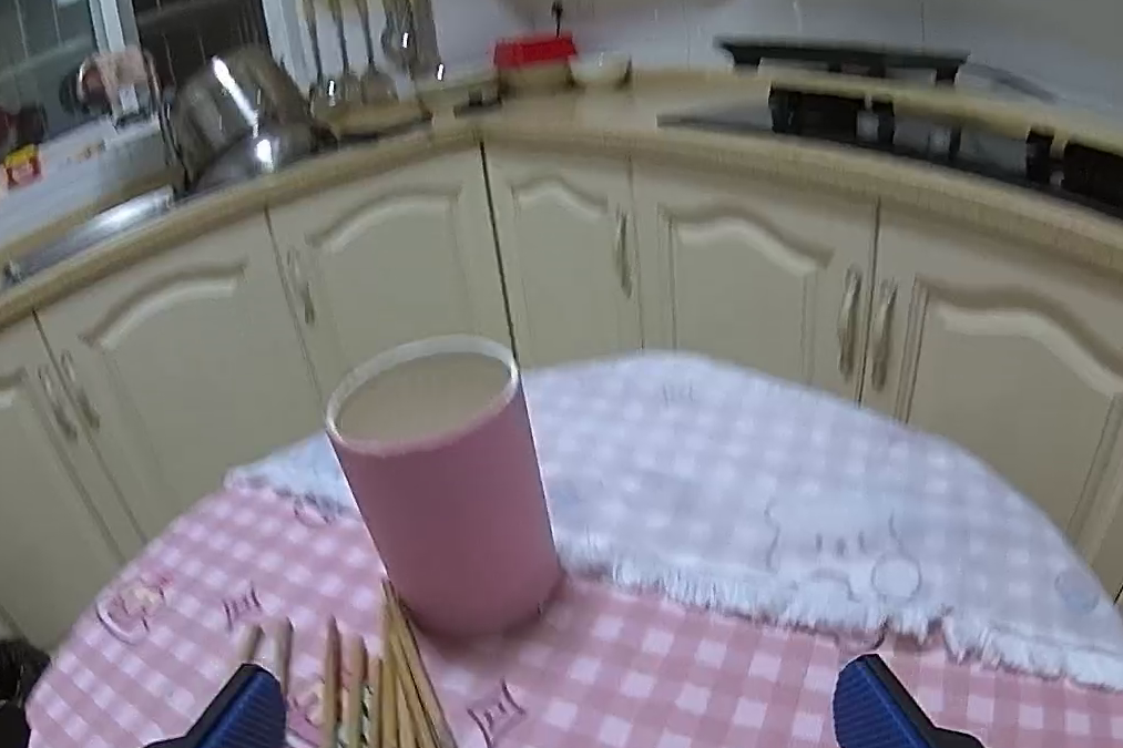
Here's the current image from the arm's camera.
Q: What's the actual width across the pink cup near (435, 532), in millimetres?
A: 75 millimetres
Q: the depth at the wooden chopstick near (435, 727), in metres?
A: 0.255 metres
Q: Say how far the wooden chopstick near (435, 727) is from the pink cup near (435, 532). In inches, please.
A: 3.1 inches
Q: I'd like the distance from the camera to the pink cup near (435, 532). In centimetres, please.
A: 26.7 centimetres
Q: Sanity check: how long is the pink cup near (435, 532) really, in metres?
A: 0.134 metres
